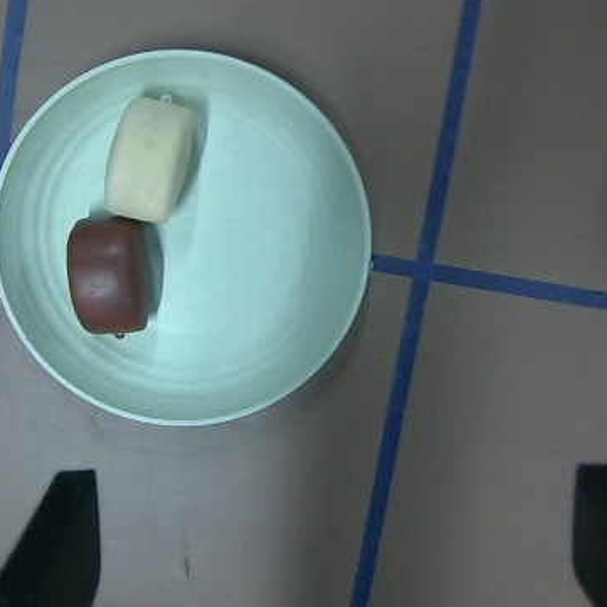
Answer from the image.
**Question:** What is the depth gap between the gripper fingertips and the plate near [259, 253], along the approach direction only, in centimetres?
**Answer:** Roughly 25.7 cm.

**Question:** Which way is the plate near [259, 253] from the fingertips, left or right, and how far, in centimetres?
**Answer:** 1.8 cm to the left.

